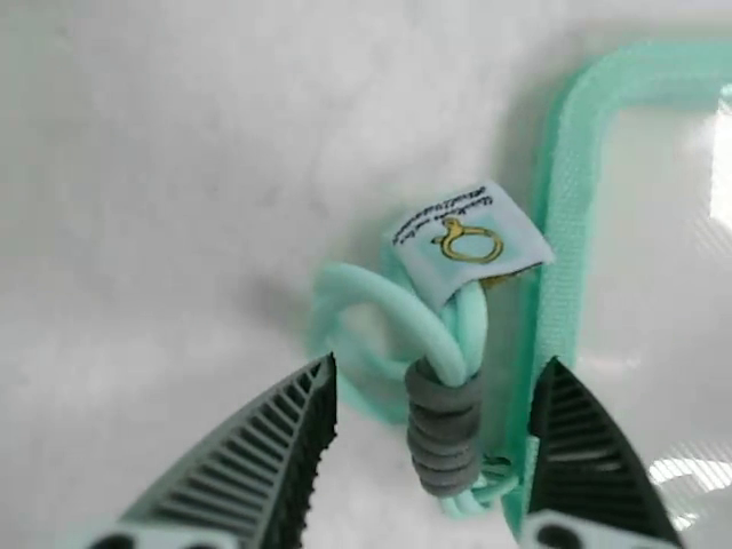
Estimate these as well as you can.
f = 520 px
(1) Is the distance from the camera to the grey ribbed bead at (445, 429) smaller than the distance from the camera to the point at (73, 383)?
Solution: Yes.
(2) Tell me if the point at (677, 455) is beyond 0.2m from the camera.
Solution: No.
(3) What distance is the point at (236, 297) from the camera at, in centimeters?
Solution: ~12.5cm.
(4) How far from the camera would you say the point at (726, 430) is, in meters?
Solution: ~0.141m.
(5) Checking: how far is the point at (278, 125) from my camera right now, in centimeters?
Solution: ~11.4cm.
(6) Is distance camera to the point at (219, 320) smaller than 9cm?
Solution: No.
